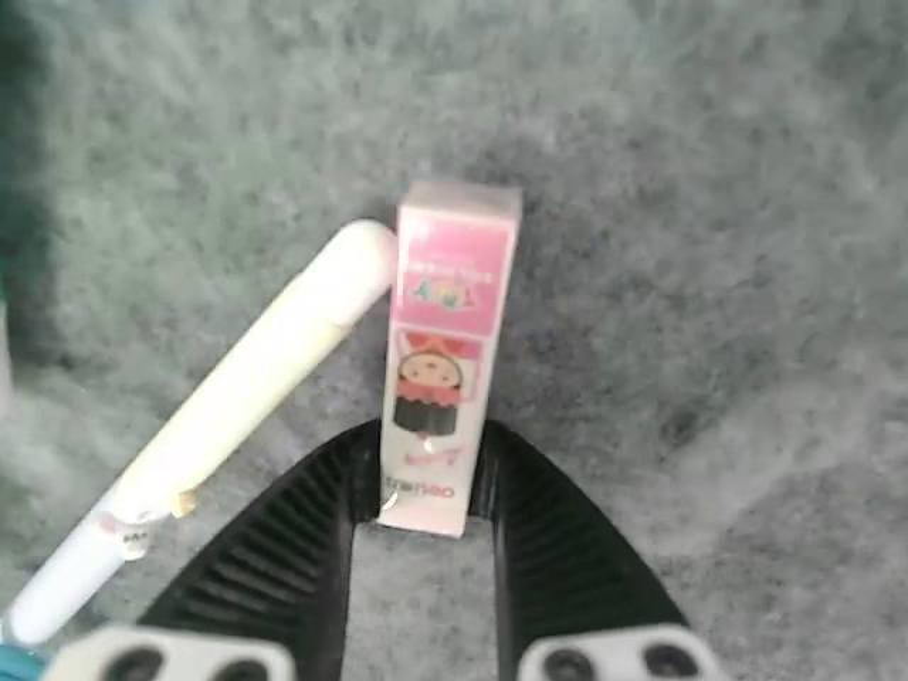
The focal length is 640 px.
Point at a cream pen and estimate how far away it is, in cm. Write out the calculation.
Position in the image: (233, 420)
Opposite edges: (176, 412), (227, 457)
Size in the image = √((227 − 176)² + (457 − 412)²) = 68 px
Physical size ≈ 1.2 cm
Depth = focal length × physical size ÷ size in the image = 640 × 1.2 ÷ 68 = 11.3 cm
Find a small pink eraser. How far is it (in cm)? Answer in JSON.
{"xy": [444, 355], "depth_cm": 9.5}
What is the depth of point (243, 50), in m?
0.09
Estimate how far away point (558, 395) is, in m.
0.11
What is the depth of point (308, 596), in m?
0.09
